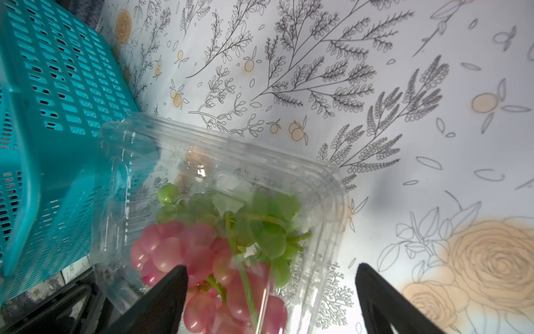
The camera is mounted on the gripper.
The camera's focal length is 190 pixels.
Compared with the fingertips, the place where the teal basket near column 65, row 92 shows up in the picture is higher.
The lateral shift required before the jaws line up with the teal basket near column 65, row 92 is 17 cm left.
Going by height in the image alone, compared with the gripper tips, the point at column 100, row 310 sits lower.
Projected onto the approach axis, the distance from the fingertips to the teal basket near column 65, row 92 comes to 10 cm.
